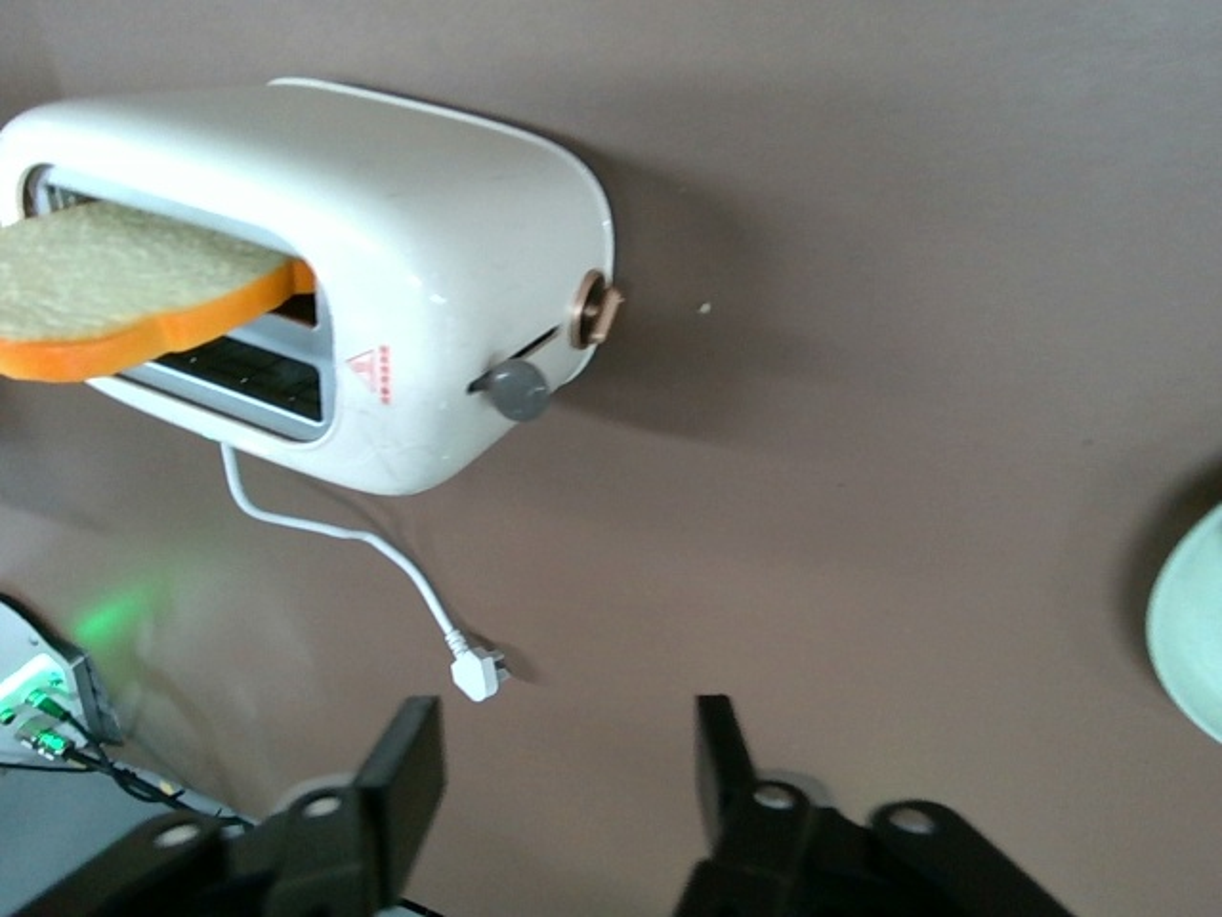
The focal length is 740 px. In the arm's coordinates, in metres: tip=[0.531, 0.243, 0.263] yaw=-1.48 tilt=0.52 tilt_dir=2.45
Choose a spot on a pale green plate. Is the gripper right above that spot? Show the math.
Pale green plate: at (1194, 631)
Where the gripper would land: (793, 332)
Offset right in the image ≈ 0.206 m
Offset up in the image ≈ -0.126 m
Image right, in the arm's axes = (cos(yaw), sin(yaw)) = (cos(-1.48), sin(-1.48)) = (0.091, -0.996)
Image up, in the arm's axes = (-sin(yaw), cos(yaw)) = (0.996, 0.091)
Move = offset right × image right + offset up × image up = 0.206 × (0.091, -0.996) + (-0.126) × (0.996, 0.091) = (-0.107, -0.217) m
Goal = tip + move = (0.531, 0.243) + (-0.107, -0.217) = (0.424, 0.026) m
Length of the move = √((-0.107)² + (-0.217)²) = 0.242 m
Lined up (within 0.02 m)? 0.242 ≥ 0.02, so no
